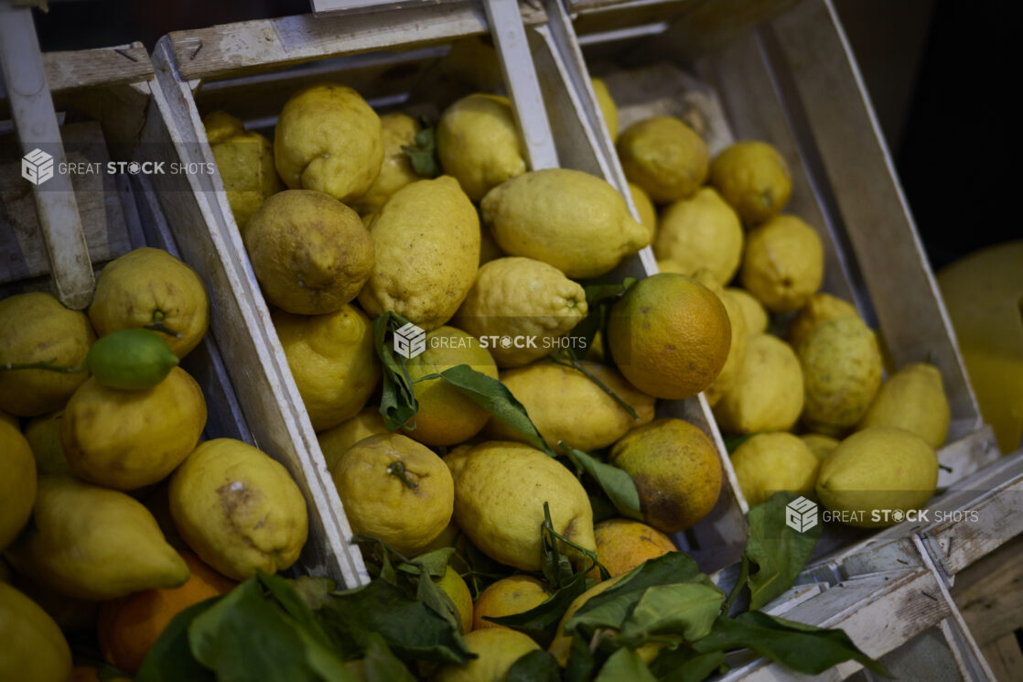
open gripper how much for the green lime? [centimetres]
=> 3.3 cm
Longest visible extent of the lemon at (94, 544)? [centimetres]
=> 8.4 cm
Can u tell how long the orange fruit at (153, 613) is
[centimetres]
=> 7.6 cm
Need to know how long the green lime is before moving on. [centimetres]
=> 4.9 cm
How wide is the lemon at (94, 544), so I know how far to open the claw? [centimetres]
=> 5.8 cm
